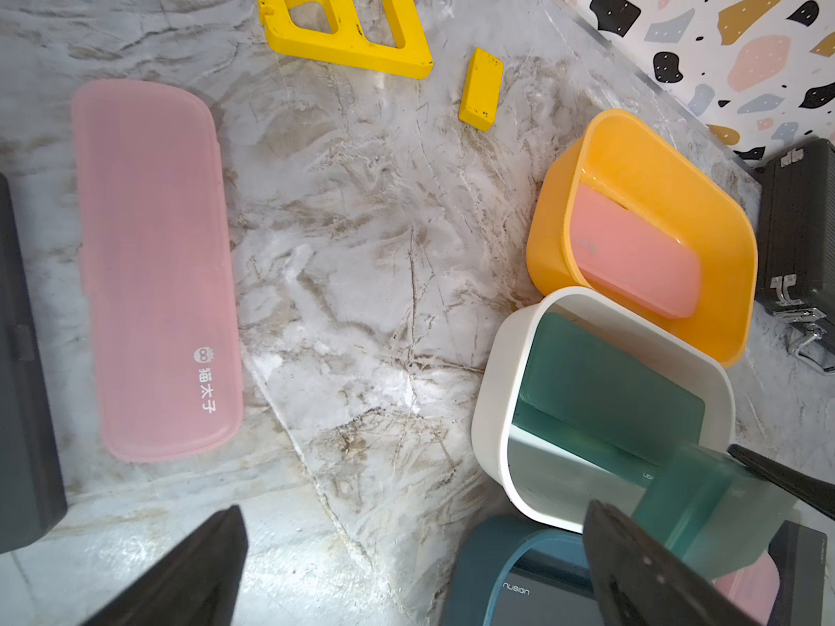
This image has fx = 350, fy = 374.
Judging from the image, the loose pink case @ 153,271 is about 22 cm long.
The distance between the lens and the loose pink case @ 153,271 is 21 cm.
